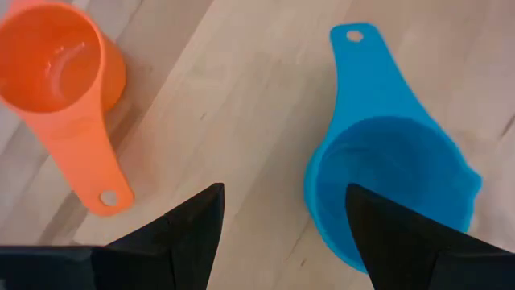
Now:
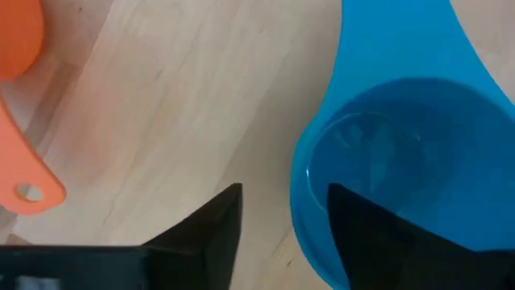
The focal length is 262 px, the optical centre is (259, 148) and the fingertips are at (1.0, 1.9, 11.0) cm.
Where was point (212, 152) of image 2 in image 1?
[240, 175]
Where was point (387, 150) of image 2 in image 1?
[370, 171]
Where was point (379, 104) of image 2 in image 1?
[365, 136]
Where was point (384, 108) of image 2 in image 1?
[368, 139]
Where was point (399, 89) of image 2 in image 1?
[376, 124]
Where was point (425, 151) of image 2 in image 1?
[395, 170]
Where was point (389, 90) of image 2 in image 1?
[369, 125]
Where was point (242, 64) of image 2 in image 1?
[264, 110]
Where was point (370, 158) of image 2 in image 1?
[361, 176]
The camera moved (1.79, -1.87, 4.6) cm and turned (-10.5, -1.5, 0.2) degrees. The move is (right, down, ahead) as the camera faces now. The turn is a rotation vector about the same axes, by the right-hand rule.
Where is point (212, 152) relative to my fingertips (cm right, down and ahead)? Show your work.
Match in image 1: (240, 175)
Lens distortion: small
Without the rotation = (240, 175) rotated by (10.5, 1.5, -0.2) degrees = (247, 127)
Disparity in x = 247 - 212 = 35 px
Pixels from centre = 247 - 259 = -12 px
Depth = (focal length · move right - pixels from centre · move ahead) / disparity = (262 · 1.79 - (-12) · 4.6) / 35 = (468.98 - (-55.2)) / 35 = 524.18 / 35 = 15.0 cm
Right of the camera = (x - centre x) · depth / focal length = (212 - 259) · 15.0 / 262 = -2.7 cm
Down from the camera = (y - centre y) · depth / focal length = (152 - 148) · 15.0 / 262 = 0.2 cm
Offset = (right, down, depth) - fingertips = (-2.7, 0.2, 15.0) - (1.0, 1.9, 11.0) = (-3.7, -1.7, 4.0) cm
If I closed now, would that point be between the fingertips? no
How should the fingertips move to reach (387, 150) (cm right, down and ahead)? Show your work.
Match in image 1: (370, 171)
Lens distortion: small
Without the rotation = (370, 171) rotated by (10.5, 1.5, -0.2) degrees = (378, 122)
Disparity in y = 122 - 150 = -28 px
Pixels from centre = 122 - 148 = -26 px
Depth = (focal length · move down - pixels from centre · move ahead) / disparity = (262 · (-1.87) - (-26) · 4.6) / (-28) = (-489.94 - (-119.6)) / (-28) = -370.34 / (-28) = 13.2 cm
Right of the camera = (x - centre x) · depth / focal length = (387 - 259) · 13.2 / 262 = 6.4 cm
Down from the camera = (y - centre y) · depth / focal length = (150 - 148) · 13.2 / 262 = 0.1 cm
Offset = (right, down, depth) - fingertips = (6.4, 0.1, 13.2) - (1.0, 1.9, 11.0) = (5.4, -1.8, 2.2) cm
If I closed now, would that point be between the fingertips? no
